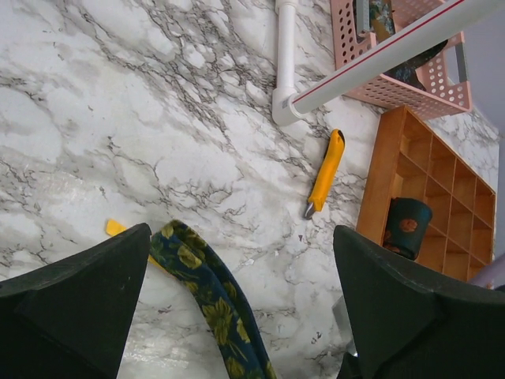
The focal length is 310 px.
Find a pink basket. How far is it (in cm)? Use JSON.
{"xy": [430, 106], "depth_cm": 55.2}
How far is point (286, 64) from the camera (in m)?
0.417
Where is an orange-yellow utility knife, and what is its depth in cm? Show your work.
Position in the image: (337, 141)
Edges: (311, 217), (341, 131)
Size in the image = sqrt((341 - 311)^2 + (217 - 131)^2) = 91 px
Real size: about 13.7 cm
Distance = focal length * real size / size in the image = 310 * 13.7 / 91 = 46.7 cm
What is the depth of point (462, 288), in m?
0.075
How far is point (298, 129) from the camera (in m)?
0.450
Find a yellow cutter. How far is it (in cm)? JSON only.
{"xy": [114, 227], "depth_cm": 30.3}
